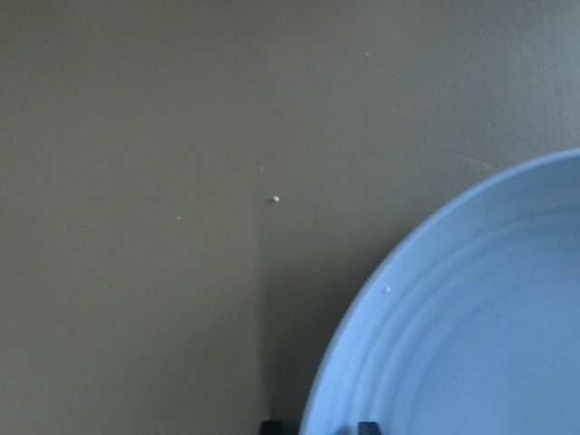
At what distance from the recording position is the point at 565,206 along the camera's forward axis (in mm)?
156

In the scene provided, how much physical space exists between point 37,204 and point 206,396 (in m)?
0.09

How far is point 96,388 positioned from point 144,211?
6.6 cm

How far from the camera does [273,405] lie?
15.7cm

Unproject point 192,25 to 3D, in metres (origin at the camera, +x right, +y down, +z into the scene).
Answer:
(-0.037, -0.073, 0.159)

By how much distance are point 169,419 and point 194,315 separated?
0.04 metres

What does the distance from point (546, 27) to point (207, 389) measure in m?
0.20

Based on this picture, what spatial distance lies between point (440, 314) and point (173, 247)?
10.3 centimetres

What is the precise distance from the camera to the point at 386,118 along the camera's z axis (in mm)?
165

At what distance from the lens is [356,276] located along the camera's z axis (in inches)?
6.36

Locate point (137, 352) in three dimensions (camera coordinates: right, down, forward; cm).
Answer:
(-5.6, 4.8, 15.3)

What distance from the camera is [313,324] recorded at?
159mm

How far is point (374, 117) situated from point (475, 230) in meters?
0.06

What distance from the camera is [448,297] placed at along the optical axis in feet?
0.52

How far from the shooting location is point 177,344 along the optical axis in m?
0.15

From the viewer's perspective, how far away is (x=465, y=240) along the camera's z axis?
153 millimetres

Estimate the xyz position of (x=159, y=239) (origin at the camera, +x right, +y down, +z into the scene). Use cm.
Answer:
(-4.8, 0.7, 15.5)

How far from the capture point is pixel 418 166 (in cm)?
16.5
